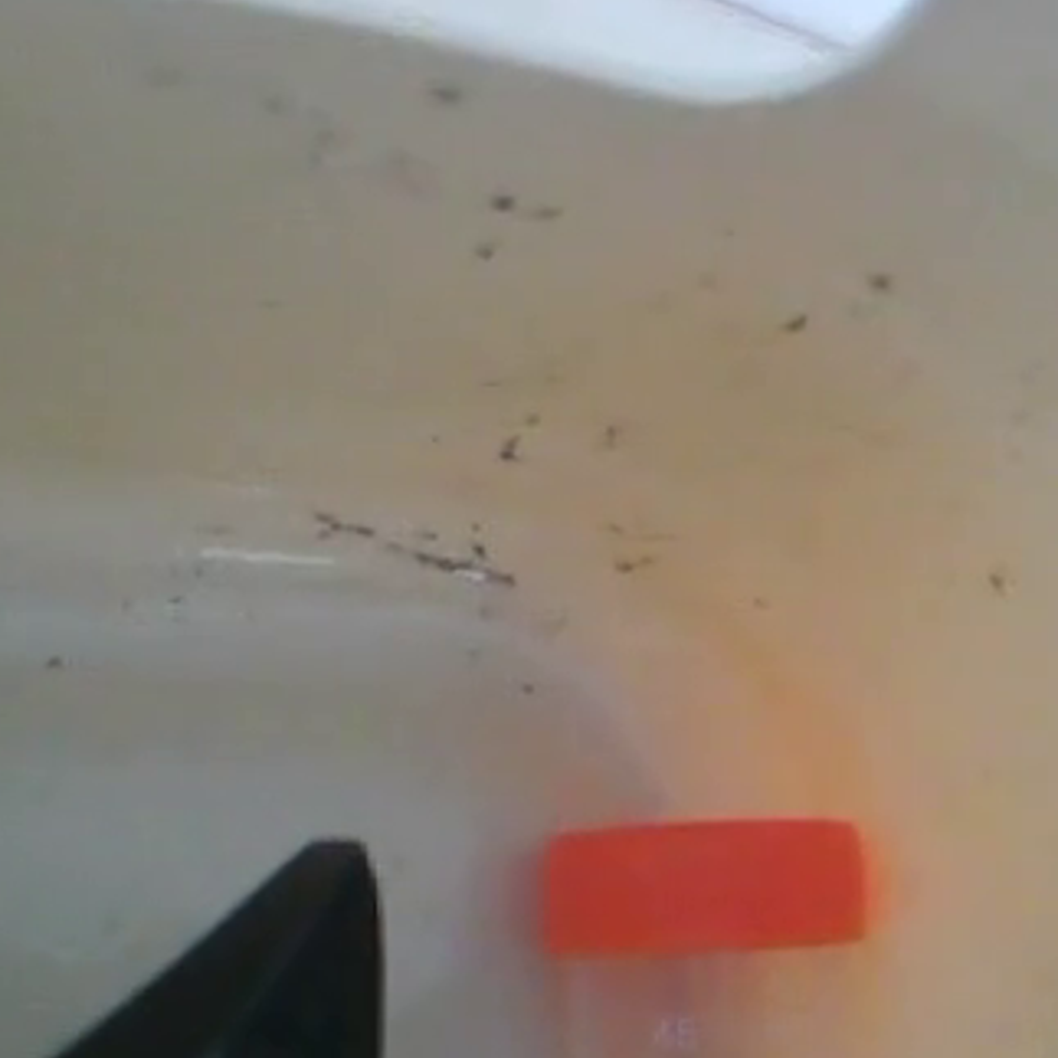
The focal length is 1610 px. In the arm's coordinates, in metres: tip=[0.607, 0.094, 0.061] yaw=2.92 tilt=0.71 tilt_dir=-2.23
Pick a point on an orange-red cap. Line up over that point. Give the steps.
Orange-red cap: pixel (663, 895)
Going straight down, the gripper lands at: (573, 961)
Offset right in the image ≈ 0.008 m
Offset up in the image ≈ 0.006 m
Image right, in the arm's axes = (cos(yaw), sin(yaw)) = (cos(2.92), sin(2.92)) = (-0.976, 0.220)
Image up, in the arm's axes = (-sin(yaw), cos(yaw)) = (-0.220, -0.976)
Move = offset right * image right + offset up * image up = 0.008 * (-0.976, 0.220) + 0.006 * (-0.220, -0.976) = (-0.009, -0.004) m
Target = tip + move = (0.607, 0.094) + (-0.009, -0.004) = (0.598, 0.090) m
Length of the move = sqrt((-0.009)^2 + (-0.004)^2) = 0.010 m
Lined up already (within 0.02 m)? 0.010 < 0.02, so yes
